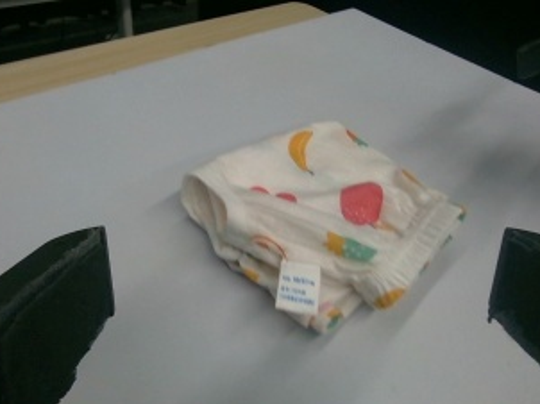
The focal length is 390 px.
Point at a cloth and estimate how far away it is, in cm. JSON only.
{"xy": [272, 206], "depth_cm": 21.7}
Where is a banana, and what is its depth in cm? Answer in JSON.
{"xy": [301, 138], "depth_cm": 29.3}
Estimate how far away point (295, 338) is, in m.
0.198
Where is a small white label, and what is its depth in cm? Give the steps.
Position in the image: (299, 274)
Edge pixels: (295, 311), (302, 263)
Apparent size = √((302 − 295)² + (311 − 263)²) = 49 px
Physical size ≈ 2.5 cm
Distance = focal length × physical size ÷ apparent size = 390 × 2.5 ÷ 49 = 19.9 cm
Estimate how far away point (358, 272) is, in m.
0.203
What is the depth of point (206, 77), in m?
0.370
